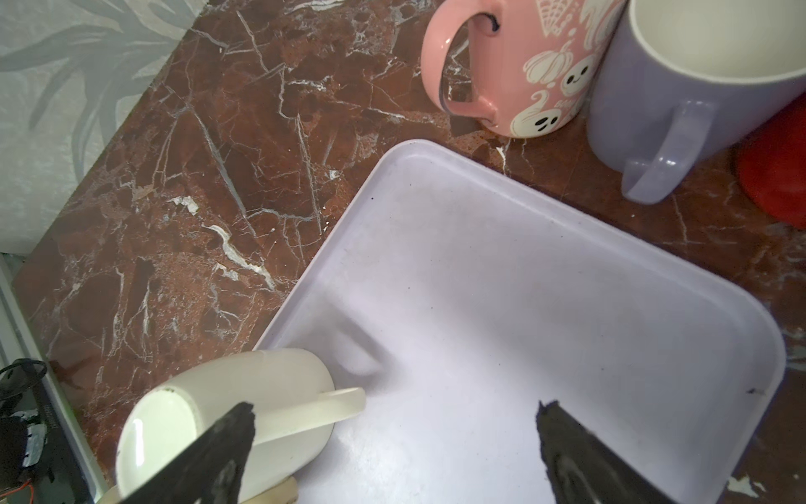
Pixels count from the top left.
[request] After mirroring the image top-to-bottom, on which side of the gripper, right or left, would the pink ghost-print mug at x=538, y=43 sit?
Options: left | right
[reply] right
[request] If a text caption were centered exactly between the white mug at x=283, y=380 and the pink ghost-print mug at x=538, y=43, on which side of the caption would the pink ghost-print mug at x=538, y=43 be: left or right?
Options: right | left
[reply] right
